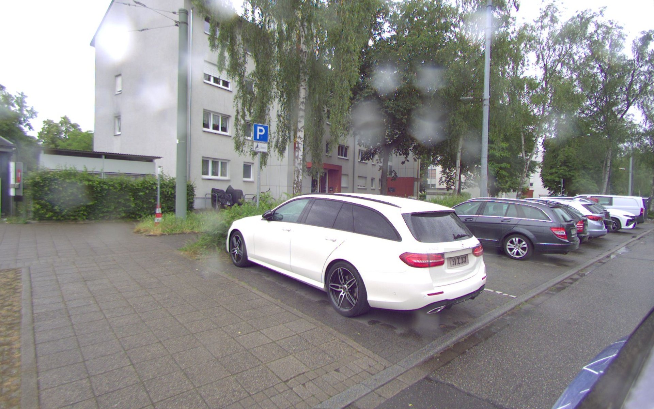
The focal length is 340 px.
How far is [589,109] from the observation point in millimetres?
31879

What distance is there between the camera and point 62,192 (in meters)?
11.0

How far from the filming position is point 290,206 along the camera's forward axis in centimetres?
556

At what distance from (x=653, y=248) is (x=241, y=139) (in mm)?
14151

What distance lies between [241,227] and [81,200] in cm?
833

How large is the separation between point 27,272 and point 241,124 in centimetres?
805

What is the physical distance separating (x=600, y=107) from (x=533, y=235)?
96.6 feet

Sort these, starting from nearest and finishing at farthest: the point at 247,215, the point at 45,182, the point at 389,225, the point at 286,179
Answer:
1. the point at 389,225
2. the point at 247,215
3. the point at 45,182
4. the point at 286,179

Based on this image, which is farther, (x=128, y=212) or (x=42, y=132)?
(x=42, y=132)

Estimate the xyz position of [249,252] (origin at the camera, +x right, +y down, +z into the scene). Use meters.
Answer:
(-1.33, 0.91, 6.14)

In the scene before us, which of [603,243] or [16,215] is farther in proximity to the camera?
[16,215]

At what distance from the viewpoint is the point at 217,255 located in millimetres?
7081

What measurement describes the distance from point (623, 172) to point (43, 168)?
77.6 meters

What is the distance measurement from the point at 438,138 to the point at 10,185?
25.1m

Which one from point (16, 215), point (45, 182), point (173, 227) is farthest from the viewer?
point (16, 215)

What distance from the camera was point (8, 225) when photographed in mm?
9933

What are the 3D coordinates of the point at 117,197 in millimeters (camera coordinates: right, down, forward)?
(-7313, -114, 12052)

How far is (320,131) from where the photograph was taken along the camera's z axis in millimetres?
15357

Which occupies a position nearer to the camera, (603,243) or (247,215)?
(247,215)

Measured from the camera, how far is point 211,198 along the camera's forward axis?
19845mm

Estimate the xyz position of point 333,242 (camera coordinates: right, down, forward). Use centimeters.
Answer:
(14, 53, 444)

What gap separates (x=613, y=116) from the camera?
94.9 feet

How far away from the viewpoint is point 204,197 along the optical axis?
19.4 meters
